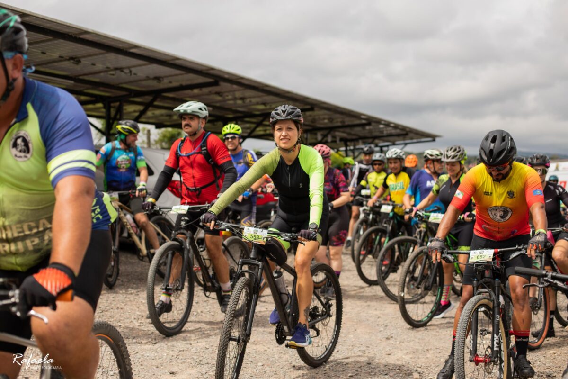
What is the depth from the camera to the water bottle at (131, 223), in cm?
853.1
